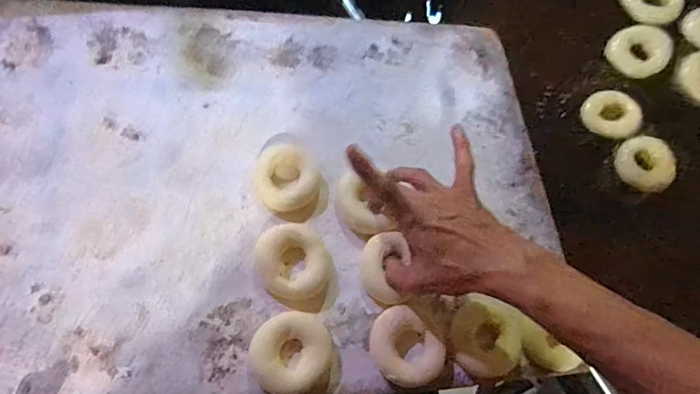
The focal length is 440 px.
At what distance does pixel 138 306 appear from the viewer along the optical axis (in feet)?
1.175

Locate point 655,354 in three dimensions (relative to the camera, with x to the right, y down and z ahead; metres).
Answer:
(0.186, 0.098, 0.291)

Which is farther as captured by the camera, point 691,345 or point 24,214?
point 24,214

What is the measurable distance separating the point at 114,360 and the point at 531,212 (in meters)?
0.442

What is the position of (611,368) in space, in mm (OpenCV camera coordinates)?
(172, 115, 310)

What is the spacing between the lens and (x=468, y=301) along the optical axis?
0.438 m

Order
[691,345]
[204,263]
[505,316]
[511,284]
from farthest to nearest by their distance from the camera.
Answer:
[505,316] → [204,263] → [511,284] → [691,345]

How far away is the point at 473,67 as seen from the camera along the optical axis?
0.567m

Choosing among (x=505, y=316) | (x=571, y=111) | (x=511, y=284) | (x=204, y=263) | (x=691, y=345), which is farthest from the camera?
(x=571, y=111)

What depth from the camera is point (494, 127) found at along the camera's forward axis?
0.542 m

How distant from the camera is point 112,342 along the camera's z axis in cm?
34.2

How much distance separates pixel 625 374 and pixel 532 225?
21.5 cm

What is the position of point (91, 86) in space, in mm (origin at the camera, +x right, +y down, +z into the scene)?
(-261, -111, 421)

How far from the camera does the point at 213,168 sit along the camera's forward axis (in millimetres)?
424

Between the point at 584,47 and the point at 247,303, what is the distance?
58.5 cm

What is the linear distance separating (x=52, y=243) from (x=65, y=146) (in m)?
0.097

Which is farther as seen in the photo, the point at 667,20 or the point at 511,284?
the point at 667,20

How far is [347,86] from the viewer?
1.660 feet

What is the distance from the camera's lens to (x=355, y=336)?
0.399 metres

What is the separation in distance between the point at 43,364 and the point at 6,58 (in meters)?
0.302

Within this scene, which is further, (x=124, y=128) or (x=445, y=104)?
(x=445, y=104)

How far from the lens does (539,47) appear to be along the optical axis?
0.674m

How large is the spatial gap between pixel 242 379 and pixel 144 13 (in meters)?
0.402
